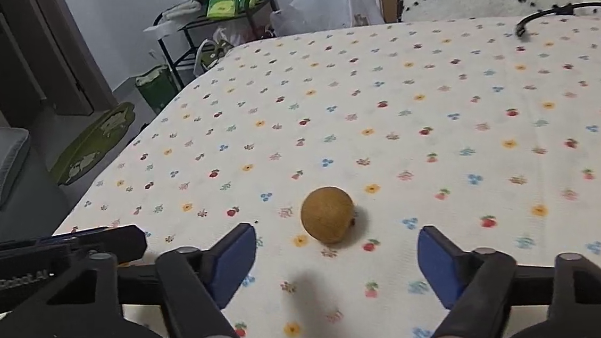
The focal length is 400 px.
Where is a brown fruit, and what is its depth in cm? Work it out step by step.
Location: (328, 208)
Edge pixels: (313, 237), (341, 190)
Size in pixels = sqrt((341 - 313)^2 + (237 - 190)^2) = 55 px
True size ≈ 2.6 cm
Distance = focal length * true size / size in pixels = 400 * 2.6 / 55 = 18.9 cm
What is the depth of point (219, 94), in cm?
35.7
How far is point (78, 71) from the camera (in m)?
2.273
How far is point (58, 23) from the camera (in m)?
2.034
